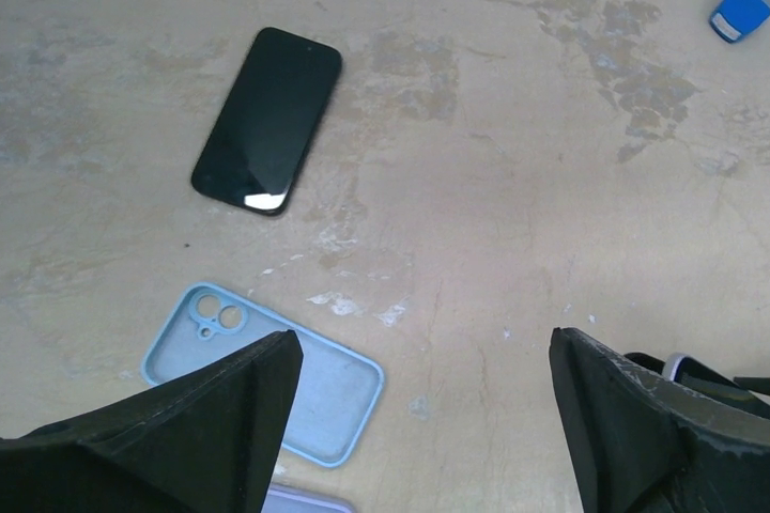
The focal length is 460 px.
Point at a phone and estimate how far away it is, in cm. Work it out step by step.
Position in the image: (265, 127)
Opposite edges: (225, 104), (312, 139)
Span in the image = sqrt((312 - 225)**2 + (139 - 104)**2) = 94 px
Physical span ~ 7.1 cm
Depth = focal length * physical span / span in the image = 460 * 7.1 / 94 = 34.7 cm
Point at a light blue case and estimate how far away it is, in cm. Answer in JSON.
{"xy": [341, 378], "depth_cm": 32.4}
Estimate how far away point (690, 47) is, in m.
0.435
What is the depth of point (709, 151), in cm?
41.4
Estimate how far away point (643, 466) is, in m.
0.083
